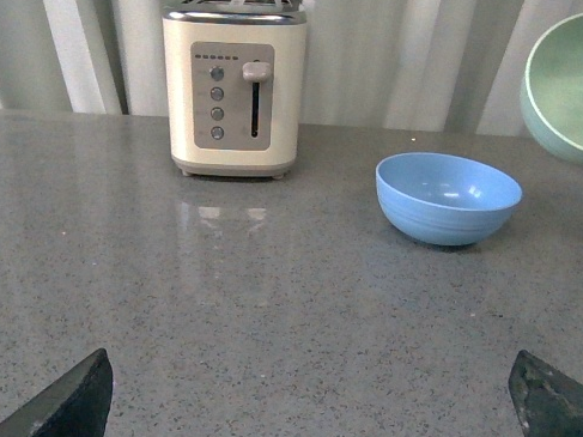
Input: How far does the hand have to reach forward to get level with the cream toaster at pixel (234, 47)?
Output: Approximately 44.3 cm.
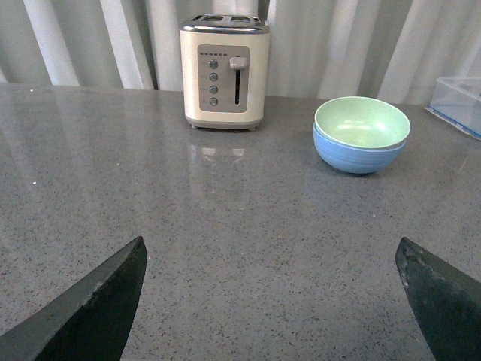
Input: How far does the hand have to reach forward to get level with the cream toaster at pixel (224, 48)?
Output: Approximately 44.6 cm.
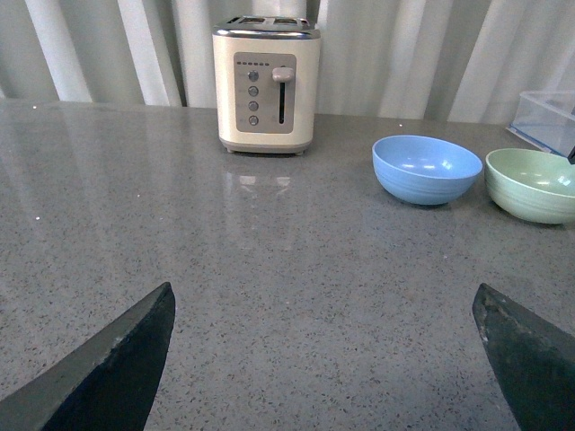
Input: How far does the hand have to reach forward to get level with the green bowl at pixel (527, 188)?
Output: Approximately 27.6 cm.
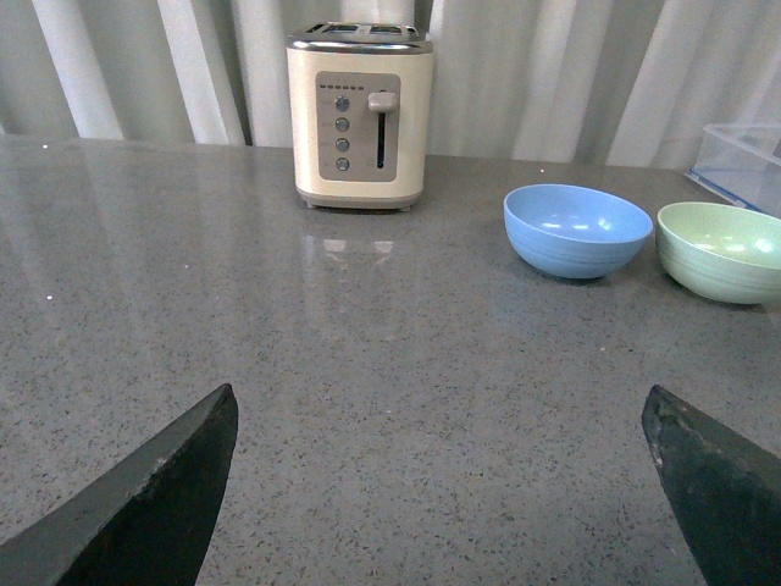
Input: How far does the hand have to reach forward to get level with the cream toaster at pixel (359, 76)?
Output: Approximately 44.4 cm.
